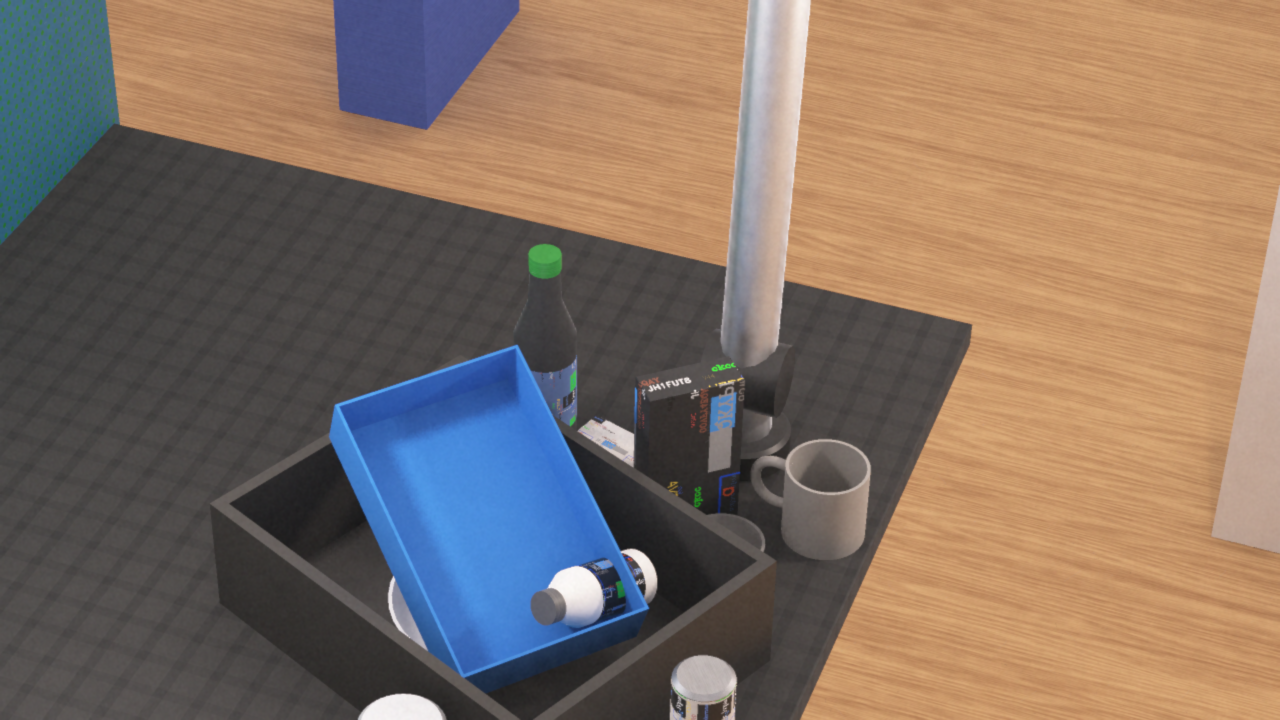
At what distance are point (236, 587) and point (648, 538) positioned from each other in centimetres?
37.0

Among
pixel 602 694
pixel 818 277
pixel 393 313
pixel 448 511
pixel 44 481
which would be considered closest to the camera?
pixel 602 694

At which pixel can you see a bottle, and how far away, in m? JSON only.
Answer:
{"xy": [592, 591], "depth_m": 2.403}

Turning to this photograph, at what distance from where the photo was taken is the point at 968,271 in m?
4.520

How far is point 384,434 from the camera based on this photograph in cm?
249.6

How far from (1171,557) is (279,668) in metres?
1.851

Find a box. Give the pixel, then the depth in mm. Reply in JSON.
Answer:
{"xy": [692, 432], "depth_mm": 2571}

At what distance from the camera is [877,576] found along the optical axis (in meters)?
3.955

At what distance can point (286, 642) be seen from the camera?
2.491 meters

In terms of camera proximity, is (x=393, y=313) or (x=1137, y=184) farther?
(x=1137, y=184)

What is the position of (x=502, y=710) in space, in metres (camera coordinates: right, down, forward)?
(-0.111, 0.284, 2.286)

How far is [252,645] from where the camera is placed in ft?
8.233

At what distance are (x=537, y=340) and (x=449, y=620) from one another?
0.320 m

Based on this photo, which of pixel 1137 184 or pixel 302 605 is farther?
pixel 1137 184

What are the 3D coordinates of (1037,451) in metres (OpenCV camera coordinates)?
(0.588, 0.135, 4.174)

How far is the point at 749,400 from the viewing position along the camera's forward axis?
8.663 feet

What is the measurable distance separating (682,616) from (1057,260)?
2.294 metres

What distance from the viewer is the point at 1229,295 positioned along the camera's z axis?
4.483 metres

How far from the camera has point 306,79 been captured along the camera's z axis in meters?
4.922
